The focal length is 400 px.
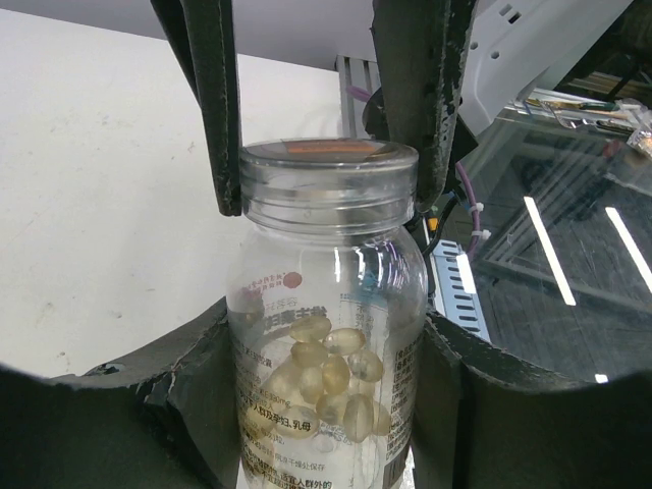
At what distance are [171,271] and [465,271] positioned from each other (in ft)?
0.92

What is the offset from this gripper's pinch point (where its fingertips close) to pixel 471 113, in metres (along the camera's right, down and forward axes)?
(0.107, -0.118, 0.145)

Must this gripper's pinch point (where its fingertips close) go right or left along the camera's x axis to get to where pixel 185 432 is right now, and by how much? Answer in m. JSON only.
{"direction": "left", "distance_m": 0.027}

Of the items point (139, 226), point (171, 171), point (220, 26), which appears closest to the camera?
point (220, 26)

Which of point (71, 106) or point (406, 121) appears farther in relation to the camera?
point (71, 106)

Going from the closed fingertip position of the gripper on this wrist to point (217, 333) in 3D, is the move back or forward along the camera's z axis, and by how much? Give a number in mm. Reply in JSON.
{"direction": "back", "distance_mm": 51}

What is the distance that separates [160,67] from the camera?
1.608 feet

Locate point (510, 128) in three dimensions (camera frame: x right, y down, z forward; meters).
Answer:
(0.271, -0.176, 0.584)

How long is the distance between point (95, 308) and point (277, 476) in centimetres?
26.4

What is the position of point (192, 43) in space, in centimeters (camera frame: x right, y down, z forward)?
(-2.6, -3.9, 7.6)

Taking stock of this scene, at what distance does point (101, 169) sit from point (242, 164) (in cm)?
36.3

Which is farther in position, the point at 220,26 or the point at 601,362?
the point at 601,362

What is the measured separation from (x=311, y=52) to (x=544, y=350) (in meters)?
0.51

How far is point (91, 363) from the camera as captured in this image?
27.8cm

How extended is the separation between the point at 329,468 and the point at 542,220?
0.47m

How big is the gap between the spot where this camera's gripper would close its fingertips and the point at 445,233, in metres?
0.31

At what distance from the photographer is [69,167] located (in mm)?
373

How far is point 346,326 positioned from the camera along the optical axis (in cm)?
8.3

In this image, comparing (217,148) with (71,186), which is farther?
(71,186)

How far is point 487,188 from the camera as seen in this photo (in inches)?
19.32

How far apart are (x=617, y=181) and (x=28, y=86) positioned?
0.75m

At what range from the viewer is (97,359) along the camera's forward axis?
28.1 cm

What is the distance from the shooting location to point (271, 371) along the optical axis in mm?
88

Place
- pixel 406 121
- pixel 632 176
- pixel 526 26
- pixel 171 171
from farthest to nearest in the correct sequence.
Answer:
pixel 632 176
pixel 171 171
pixel 526 26
pixel 406 121

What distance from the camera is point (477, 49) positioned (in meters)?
0.29

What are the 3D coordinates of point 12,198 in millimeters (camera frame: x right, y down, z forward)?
(-272, -44, 342)

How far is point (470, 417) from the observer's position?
70mm
